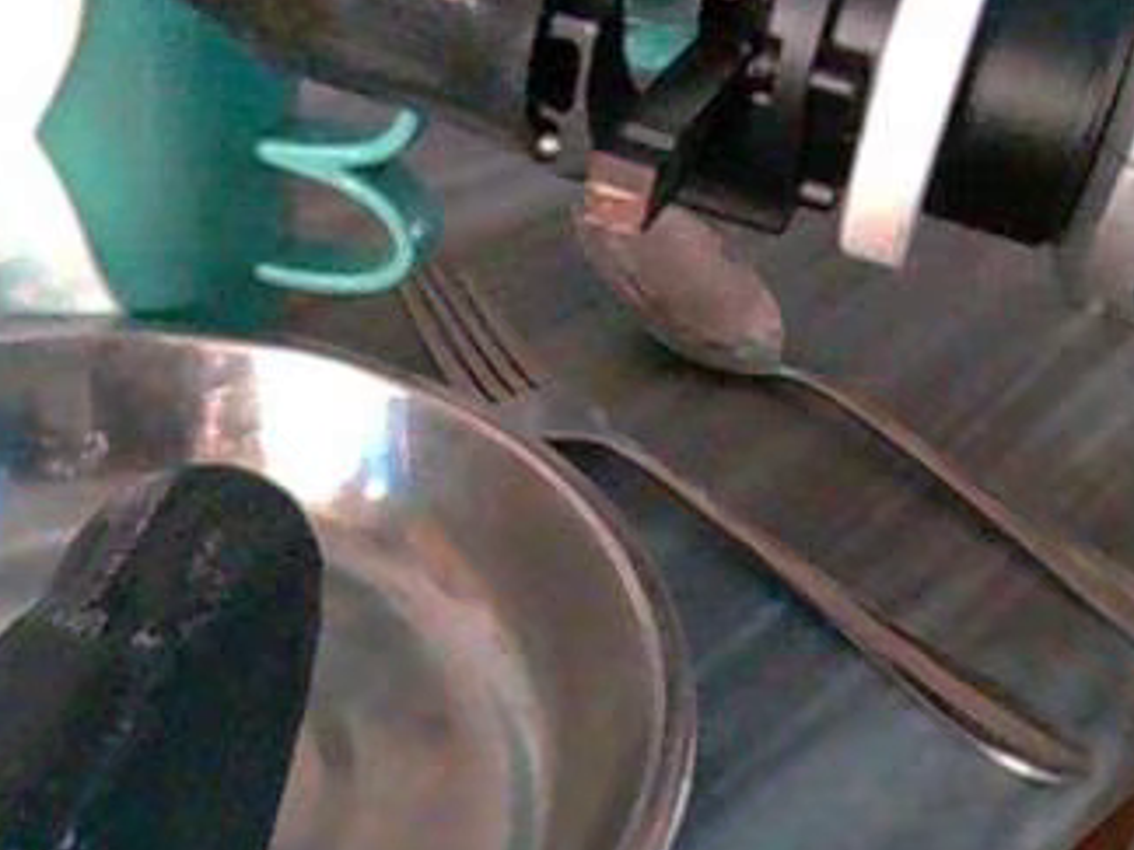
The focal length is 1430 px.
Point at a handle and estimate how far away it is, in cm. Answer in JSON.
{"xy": [967, 697], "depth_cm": 24.9}
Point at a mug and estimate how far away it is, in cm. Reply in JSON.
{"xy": [75, 152], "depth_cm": 22.8}
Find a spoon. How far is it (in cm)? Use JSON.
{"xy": [705, 302], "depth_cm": 33.1}
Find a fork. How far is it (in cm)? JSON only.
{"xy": [484, 362], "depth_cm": 30.6}
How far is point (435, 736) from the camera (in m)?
0.212
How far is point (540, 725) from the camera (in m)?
0.211
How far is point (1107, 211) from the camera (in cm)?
18.7
